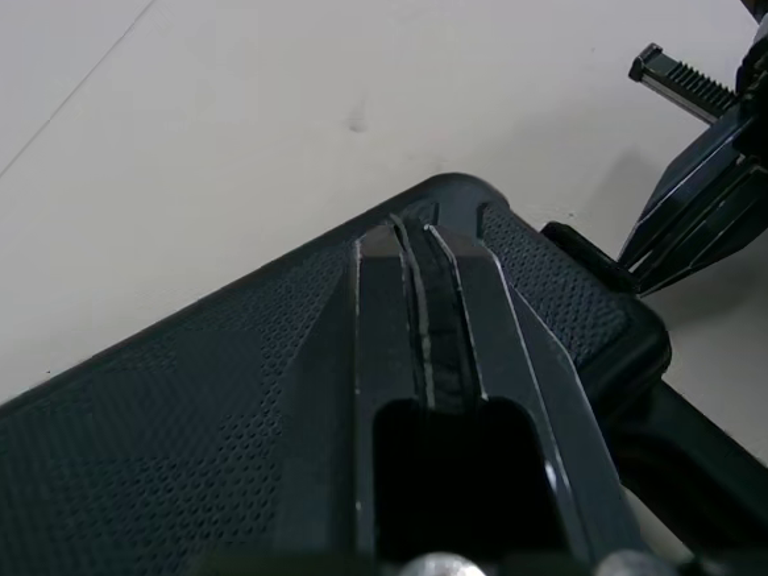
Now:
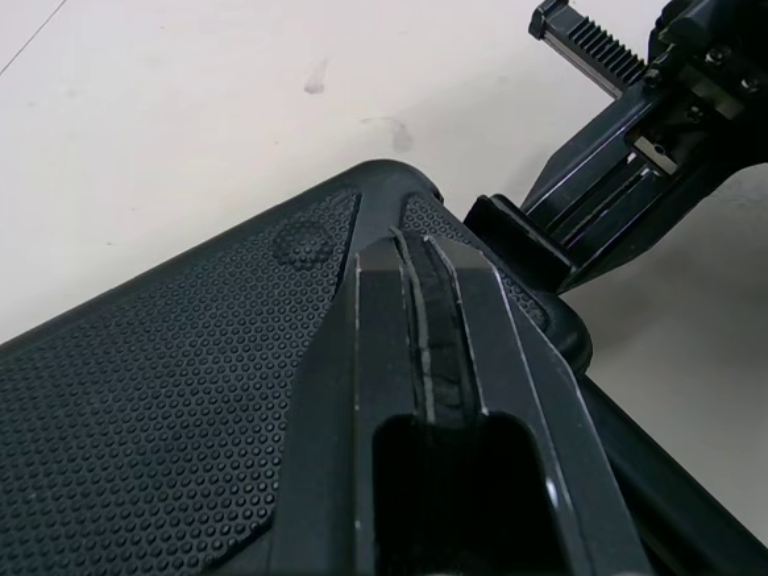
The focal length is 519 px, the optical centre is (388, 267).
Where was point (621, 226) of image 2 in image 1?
moved
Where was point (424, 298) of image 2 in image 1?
on the gripper
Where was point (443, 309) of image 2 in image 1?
on the gripper
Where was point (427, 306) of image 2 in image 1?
on the gripper
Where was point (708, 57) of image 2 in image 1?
moved
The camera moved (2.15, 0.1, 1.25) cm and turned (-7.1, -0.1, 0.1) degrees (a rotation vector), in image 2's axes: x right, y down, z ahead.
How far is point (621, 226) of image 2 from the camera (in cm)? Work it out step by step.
Same point in image 1: it moved, so can't triangulate
Depth ≈ 12.9 cm
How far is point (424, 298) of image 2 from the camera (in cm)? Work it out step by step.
Same point in image 1: it moves with the camera, so can't triangulate
Depth ≈ 6.8 cm
